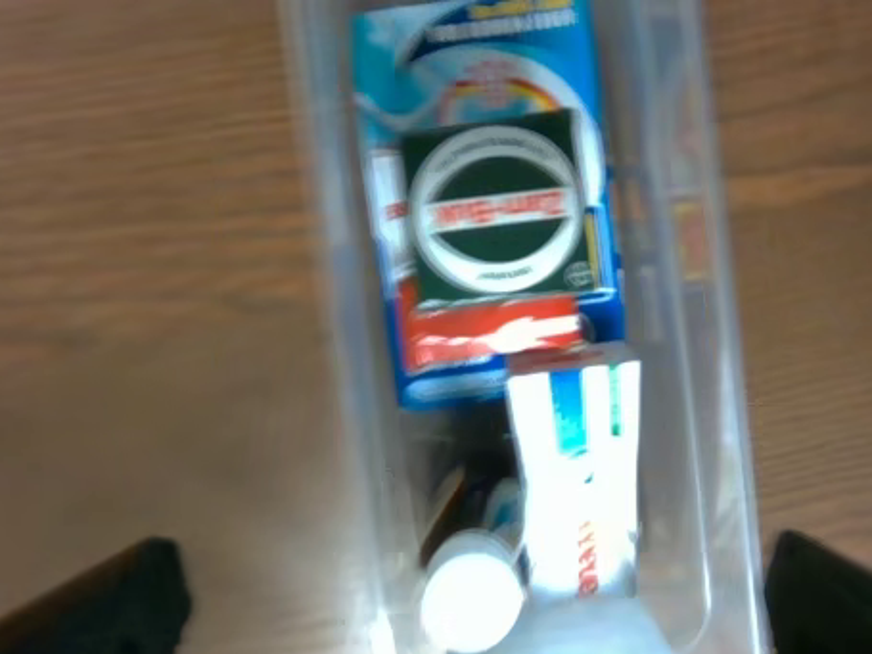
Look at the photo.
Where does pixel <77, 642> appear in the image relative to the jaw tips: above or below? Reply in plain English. In the image, pixel <77, 642> is below the jaw tips.
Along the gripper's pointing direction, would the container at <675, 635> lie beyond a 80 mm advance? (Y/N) Y
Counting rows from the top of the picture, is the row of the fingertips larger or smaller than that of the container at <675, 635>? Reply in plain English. The row number is smaller for the fingertips.
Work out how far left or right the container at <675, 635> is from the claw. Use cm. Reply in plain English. Taken left-right from the claw, the container at <675, 635> is located 9.0 cm right.
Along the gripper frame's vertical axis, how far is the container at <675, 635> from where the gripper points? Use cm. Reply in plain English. The TCP, moving up or down in the gripper's frame to center on the container at <675, 635>, needs to go 15.2 cm down.
